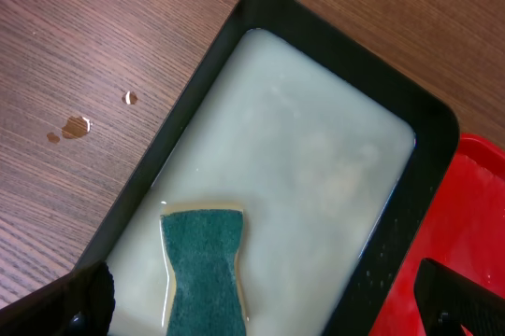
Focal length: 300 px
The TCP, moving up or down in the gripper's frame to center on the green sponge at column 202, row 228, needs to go 4.8 centimeters down.
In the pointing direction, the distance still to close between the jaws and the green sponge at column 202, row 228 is 8.8 centimeters.
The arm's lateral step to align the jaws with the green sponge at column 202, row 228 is 3.9 centimeters to the left.
